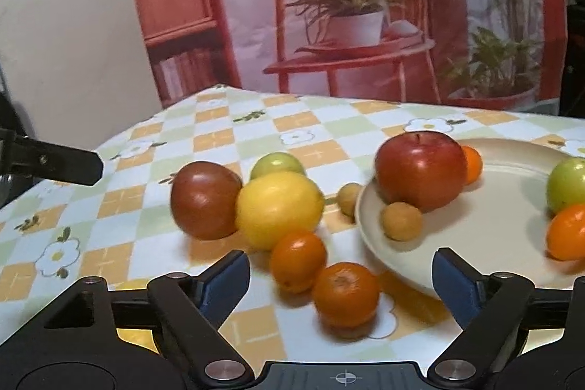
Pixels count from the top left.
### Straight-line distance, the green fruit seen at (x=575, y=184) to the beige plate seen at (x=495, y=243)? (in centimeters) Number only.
7.1

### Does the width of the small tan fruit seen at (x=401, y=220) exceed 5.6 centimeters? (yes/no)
no

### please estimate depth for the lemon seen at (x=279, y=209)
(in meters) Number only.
0.258

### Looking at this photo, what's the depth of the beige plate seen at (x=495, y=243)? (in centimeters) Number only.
25.3

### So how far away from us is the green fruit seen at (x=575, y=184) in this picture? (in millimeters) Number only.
236

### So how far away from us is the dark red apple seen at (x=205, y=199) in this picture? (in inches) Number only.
10.9

